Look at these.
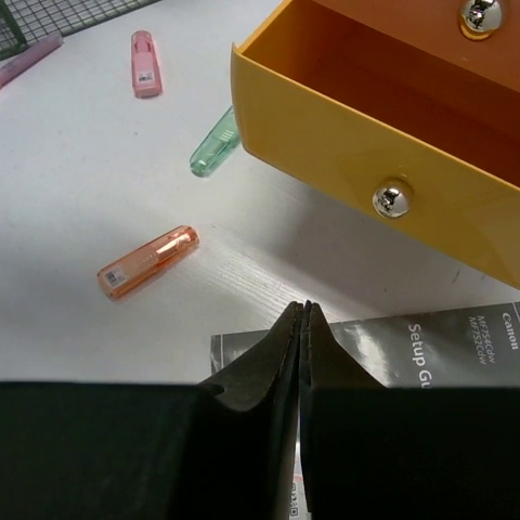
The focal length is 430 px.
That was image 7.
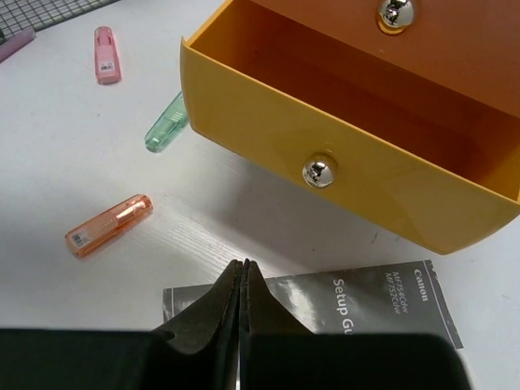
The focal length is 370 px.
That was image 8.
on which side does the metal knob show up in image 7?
right

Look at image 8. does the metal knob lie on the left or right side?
right

